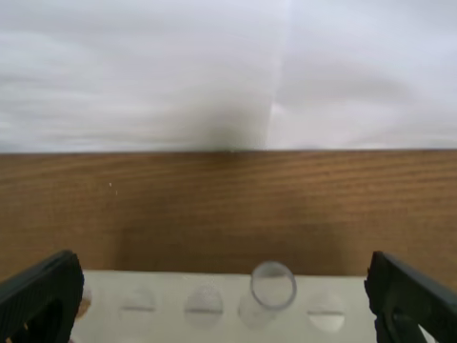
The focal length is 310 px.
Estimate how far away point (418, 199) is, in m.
0.275
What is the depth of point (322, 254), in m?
0.250
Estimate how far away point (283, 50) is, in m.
0.216
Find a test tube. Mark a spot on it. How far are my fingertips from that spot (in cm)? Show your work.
Where the fingertips would meet: at (226, 266), depth: about 9.8 cm
Test tube: at (269, 298), depth: about 14.6 cm
Forward = object depth - fingertip depth = 14.6 - 9.8 = 4.8 cm
Right of the fingertips: about 2.1 cm
Down from the fingertips: about 3.0 cm
Distance = sqrt(forward^2 + right^2 + down^2) = sqrt(4.8^2 + 2.1^2 + 3.0^2) = 6.0 cm
